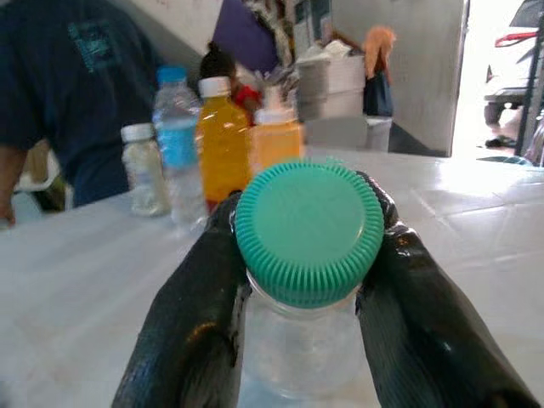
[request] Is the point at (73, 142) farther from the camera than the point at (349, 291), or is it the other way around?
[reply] point at (73, 142)
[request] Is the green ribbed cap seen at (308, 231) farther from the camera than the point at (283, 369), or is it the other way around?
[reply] point at (283, 369)
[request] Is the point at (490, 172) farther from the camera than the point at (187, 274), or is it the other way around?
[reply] point at (490, 172)
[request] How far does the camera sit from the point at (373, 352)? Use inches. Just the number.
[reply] 2.9
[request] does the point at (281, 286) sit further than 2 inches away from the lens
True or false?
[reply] True
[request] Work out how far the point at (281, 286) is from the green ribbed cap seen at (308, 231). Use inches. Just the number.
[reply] 0.5
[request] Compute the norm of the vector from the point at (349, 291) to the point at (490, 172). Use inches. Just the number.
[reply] 24.6
